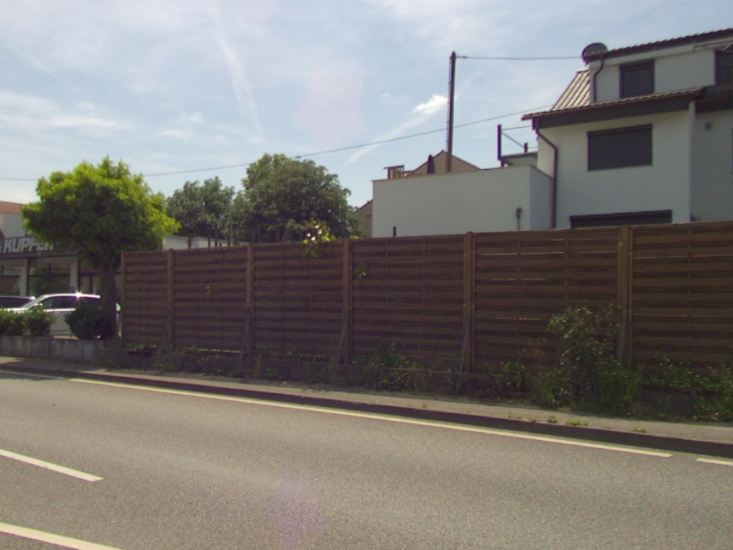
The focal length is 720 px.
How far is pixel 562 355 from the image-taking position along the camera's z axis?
9461 mm

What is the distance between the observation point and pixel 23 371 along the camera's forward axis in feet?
42.6

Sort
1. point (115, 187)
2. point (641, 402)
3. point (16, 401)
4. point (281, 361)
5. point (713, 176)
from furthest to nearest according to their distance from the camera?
1. point (713, 176)
2. point (115, 187)
3. point (281, 361)
4. point (16, 401)
5. point (641, 402)

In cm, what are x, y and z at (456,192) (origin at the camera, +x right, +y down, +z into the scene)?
(259, -241, 2266)

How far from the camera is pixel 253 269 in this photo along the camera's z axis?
11783mm

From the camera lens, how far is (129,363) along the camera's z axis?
12833 mm

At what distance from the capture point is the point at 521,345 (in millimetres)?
9706

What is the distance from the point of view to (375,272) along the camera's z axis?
1075 cm

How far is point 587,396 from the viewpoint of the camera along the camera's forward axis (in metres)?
8.97

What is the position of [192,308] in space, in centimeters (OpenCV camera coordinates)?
(-310, 59, 1254)

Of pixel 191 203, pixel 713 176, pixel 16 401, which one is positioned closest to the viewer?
pixel 16 401

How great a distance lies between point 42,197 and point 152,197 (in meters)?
2.72

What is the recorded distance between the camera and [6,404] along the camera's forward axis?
9175mm

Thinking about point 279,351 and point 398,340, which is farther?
point 279,351

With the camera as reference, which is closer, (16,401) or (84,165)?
(16,401)

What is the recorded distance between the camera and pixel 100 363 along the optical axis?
43.2 feet

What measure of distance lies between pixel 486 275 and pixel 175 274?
18.8 ft

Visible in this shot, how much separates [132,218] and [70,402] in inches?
239

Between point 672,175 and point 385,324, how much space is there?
14773 mm

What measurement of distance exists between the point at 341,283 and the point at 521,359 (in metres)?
2.80

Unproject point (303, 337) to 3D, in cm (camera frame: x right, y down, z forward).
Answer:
(-100, 95, 1131)

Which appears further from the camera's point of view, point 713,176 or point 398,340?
point 713,176

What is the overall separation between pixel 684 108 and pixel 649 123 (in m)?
1.14
